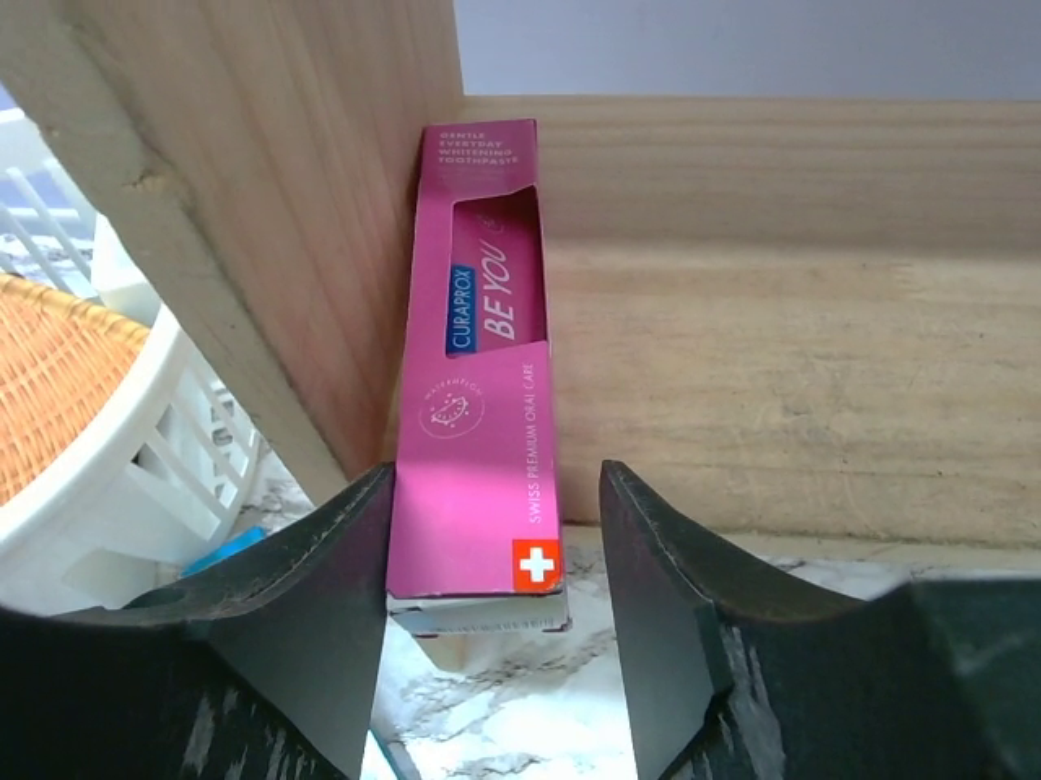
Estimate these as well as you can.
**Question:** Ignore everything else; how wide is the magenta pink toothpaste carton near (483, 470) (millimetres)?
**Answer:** 34 mm

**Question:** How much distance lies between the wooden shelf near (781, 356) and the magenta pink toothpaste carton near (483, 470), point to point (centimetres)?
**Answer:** 10.8 cm

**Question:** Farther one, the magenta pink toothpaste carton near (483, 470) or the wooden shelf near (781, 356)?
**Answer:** the wooden shelf

